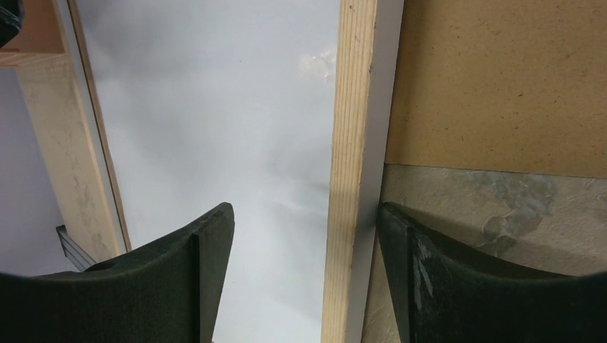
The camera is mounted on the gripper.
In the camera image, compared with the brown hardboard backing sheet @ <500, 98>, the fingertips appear lower.
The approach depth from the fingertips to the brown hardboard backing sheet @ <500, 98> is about 0.8 centimeters.
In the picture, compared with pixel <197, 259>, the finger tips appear higher.
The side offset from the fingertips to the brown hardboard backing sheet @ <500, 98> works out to 6.9 centimeters to the right.
